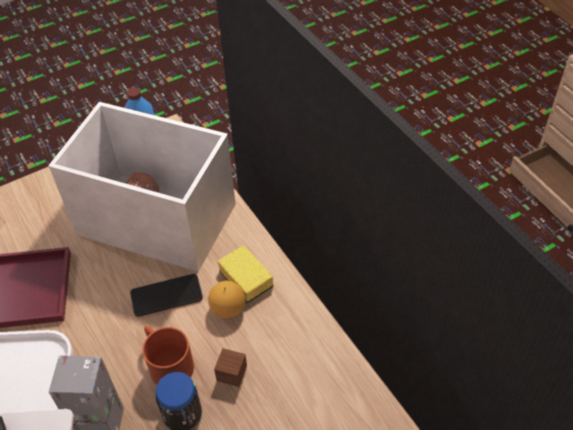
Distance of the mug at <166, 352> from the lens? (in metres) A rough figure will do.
about 1.4 m

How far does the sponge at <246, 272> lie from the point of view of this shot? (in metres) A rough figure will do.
about 1.5 m

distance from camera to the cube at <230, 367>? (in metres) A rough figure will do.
about 1.4 m

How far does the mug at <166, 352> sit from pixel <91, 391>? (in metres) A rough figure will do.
about 0.3 m

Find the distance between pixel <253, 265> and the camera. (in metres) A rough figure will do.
about 1.5 m

